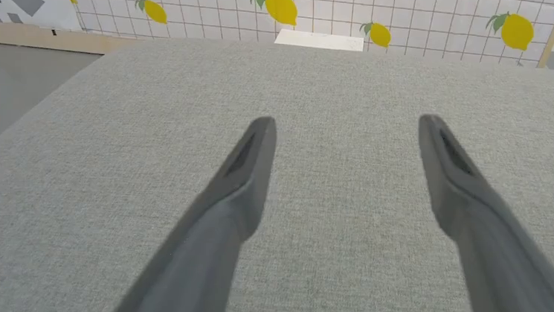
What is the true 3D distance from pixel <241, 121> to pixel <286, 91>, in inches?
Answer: 2.3 in
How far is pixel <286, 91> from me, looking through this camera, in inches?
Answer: 13.7 in
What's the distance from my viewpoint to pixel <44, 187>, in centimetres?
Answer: 28.5 cm
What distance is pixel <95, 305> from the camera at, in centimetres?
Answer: 21.7 cm
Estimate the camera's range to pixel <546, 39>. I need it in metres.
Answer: 0.778 m
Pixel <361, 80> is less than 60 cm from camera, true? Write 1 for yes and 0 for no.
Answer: 1
